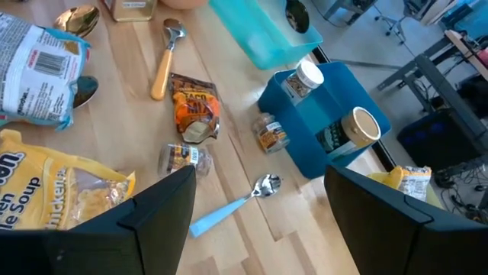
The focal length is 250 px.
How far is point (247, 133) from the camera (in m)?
0.401
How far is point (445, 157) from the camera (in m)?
2.267
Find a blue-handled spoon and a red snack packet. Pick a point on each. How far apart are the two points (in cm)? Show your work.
Blue-handled spoon: pixel (232, 206), depth: about 31.7 cm
Red snack packet: pixel (194, 111), depth: about 34.2 cm
Offset across the image: about 13.5 cm
Depth offset = 34.2 - 31.7 = 2.5 cm
Distance = sqrt(offset across the image^2 + depth offset^2) = sqrt(13.5^2 + 2.5^2) = 13.7 cm
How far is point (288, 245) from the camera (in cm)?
33.6
